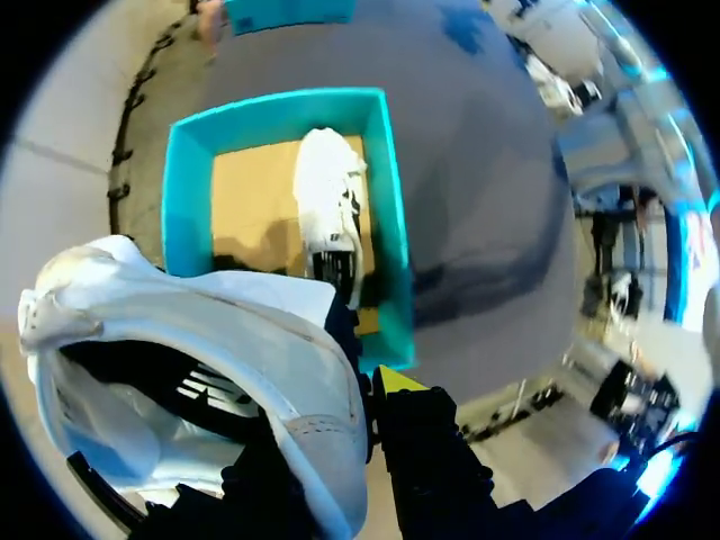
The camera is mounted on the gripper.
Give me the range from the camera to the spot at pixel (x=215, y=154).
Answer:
roughly 33.5 cm
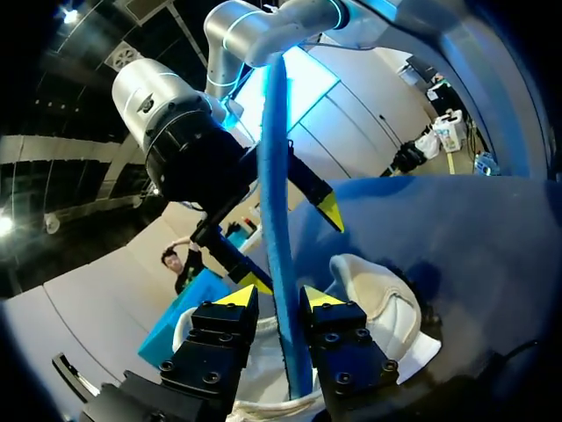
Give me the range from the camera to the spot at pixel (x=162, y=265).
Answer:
roughly 220.6 cm
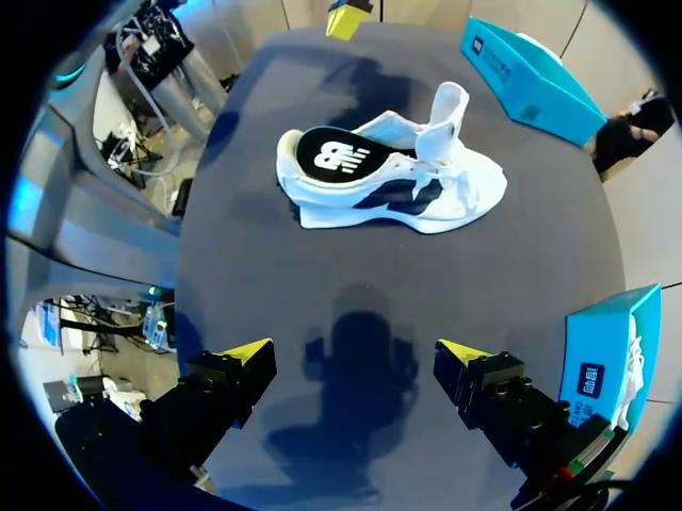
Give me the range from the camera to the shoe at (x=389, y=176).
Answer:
roughly 19.5 cm
